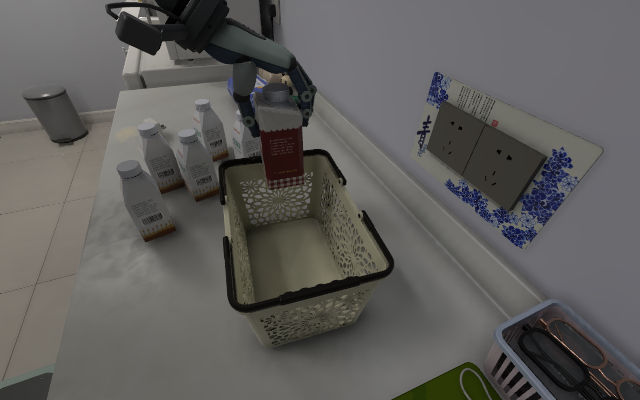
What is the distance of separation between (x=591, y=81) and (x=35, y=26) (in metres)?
3.004

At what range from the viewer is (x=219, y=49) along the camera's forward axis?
280mm

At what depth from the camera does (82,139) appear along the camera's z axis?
2.251 metres

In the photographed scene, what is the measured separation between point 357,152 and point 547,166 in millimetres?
436

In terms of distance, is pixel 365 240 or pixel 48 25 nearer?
pixel 365 240

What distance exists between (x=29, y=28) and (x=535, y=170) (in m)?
3.012

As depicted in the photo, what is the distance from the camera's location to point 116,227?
0.520 meters

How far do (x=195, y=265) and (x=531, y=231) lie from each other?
1.616ft

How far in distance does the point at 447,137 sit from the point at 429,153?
0.060 metres

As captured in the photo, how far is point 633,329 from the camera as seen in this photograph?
298 millimetres

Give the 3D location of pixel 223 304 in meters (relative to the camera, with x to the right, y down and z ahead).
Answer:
(-0.141, 0.153, 0.417)

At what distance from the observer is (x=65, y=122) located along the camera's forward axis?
2.128 m

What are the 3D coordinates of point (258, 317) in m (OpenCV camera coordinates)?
(-0.063, 0.120, 0.292)

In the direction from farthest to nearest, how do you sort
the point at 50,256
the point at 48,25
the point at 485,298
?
the point at 48,25, the point at 50,256, the point at 485,298

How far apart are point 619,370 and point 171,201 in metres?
0.701

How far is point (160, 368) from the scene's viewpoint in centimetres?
35.1

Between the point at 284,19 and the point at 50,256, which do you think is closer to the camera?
the point at 284,19

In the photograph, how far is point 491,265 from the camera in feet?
1.399

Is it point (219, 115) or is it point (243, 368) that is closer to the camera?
point (243, 368)

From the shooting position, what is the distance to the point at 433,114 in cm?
48.0

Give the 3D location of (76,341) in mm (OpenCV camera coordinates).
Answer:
(-317, 184, 370)

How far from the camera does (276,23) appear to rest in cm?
112.5

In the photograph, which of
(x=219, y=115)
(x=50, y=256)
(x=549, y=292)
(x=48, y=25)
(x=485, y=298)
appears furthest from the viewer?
(x=48, y=25)
